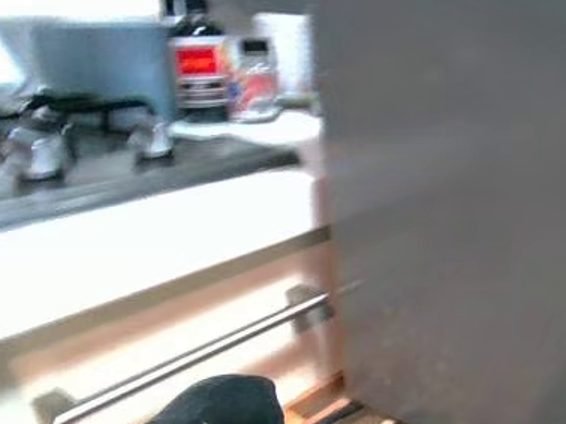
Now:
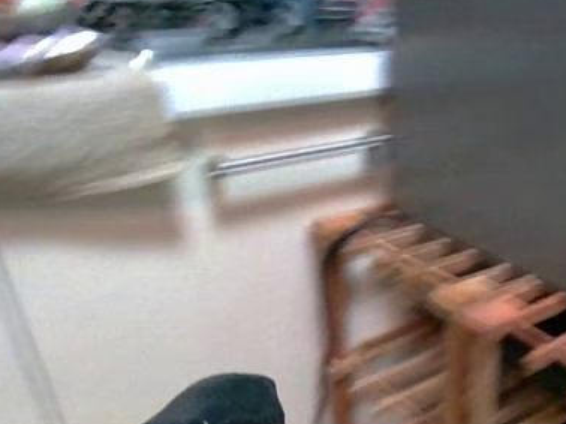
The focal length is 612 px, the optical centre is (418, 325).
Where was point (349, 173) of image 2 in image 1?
[273, 352]
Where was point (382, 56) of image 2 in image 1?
[303, 181]
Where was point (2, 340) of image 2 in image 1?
out of view
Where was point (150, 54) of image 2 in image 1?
out of view
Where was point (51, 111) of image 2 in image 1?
out of view
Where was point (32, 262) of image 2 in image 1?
out of view
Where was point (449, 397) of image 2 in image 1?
out of view
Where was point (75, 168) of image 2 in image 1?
out of view
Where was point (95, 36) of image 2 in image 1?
out of view
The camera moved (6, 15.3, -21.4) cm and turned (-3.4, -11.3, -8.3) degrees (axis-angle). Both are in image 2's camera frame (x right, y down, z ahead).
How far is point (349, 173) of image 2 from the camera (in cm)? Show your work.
Match in image 1: (273, 352)
Lens distortion: small
With the camera's turn undone = (273, 352) rotated by (3.4, 11.3, 8.3) degrees = (396, 303)
Disparity in y = 303 - 173 = 130 px
Pixels from centre = 303 - 325 = -22 px
Depth = (focal length * move down - pixels from centre * move ahead) / disparity = (612 * 15.3 - (-22) * (-21.4)) / 130 = (9363.6 - 470.8) / 130 = 8892.8 / 130 = 68.4 cm
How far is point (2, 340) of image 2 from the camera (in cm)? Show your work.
Match in image 1: out of view, so can't triangulate
Depth: about 53.6 cm
